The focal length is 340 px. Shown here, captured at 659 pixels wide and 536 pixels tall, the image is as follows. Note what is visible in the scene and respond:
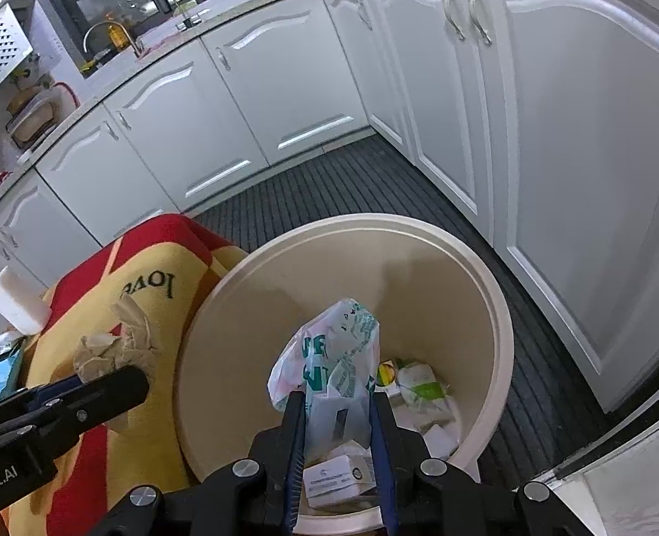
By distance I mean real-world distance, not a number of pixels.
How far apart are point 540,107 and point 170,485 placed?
1.820 feet

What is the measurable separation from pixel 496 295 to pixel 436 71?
0.590 meters

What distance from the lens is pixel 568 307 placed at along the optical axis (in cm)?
48.1

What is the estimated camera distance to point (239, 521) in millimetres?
55

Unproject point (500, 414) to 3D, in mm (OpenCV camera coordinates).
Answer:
(95, 77, 157)

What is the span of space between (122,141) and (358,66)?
96.8cm

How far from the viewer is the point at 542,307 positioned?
55.4 centimetres

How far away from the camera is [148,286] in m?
0.246

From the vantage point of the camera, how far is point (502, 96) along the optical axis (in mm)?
431

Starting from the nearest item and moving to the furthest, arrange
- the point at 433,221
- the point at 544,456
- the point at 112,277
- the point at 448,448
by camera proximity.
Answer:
the point at 112,277, the point at 448,448, the point at 544,456, the point at 433,221

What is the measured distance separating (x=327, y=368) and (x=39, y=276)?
1385 mm

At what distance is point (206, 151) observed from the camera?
4.275 ft

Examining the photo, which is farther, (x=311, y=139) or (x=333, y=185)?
(x=311, y=139)

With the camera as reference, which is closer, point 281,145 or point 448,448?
point 448,448

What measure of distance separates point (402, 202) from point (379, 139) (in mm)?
497

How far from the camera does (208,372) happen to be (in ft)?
0.911

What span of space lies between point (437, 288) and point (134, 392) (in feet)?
0.837

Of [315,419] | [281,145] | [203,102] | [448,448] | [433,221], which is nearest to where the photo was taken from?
[315,419]

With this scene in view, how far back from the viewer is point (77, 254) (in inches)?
48.28

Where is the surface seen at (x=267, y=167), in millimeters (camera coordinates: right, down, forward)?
(-268, -445, 1426)

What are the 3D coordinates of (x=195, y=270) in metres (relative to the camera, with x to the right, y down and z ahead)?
(-0.124, -0.001, 0.299)

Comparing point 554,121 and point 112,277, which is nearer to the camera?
point 112,277

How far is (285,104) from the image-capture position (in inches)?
49.50
